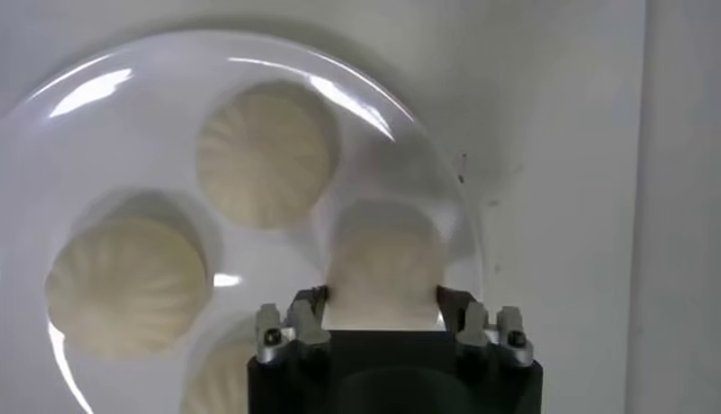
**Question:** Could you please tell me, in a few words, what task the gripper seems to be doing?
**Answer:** Picking up or placing a bun

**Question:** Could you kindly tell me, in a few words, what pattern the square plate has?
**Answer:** The plate is round and plain

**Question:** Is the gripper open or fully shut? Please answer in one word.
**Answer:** Open

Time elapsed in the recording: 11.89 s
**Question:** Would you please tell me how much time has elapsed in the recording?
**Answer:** 11.89 s

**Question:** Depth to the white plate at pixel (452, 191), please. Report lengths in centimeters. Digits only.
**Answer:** 24.9

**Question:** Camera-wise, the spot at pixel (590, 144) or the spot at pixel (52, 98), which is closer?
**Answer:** spot at pixel (52, 98)

